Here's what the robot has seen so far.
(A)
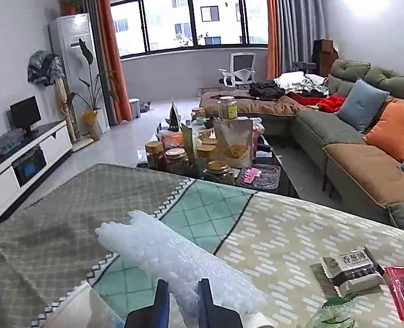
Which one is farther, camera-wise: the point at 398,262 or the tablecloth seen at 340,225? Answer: tablecloth seen at 340,225
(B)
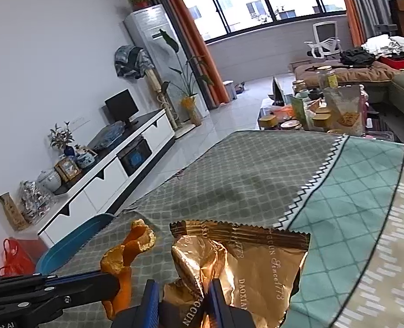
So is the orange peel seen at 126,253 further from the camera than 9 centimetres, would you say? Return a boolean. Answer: True
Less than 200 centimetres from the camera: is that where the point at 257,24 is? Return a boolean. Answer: False
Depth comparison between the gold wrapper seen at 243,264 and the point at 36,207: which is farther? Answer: point at 36,207
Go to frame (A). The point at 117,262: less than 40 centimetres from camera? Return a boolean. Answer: True
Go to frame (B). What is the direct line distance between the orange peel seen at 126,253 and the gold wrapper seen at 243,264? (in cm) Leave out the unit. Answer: 8.4
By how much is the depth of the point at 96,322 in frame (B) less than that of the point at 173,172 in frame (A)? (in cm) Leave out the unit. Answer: 90.8
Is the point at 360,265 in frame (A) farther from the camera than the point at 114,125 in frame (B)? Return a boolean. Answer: False
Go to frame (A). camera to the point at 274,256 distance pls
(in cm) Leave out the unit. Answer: 24.4
